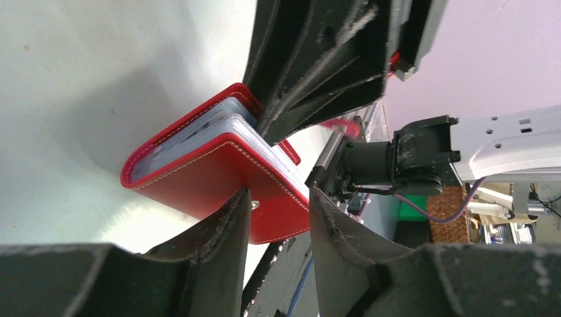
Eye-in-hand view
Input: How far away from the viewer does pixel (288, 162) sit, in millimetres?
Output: Somewhere near 168 millimetres.
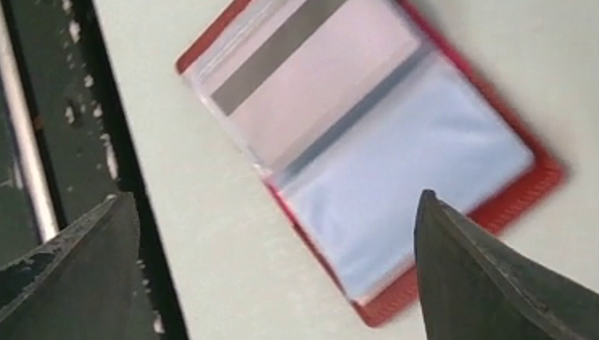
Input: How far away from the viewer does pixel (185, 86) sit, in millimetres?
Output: Somewhere near 347 millimetres.
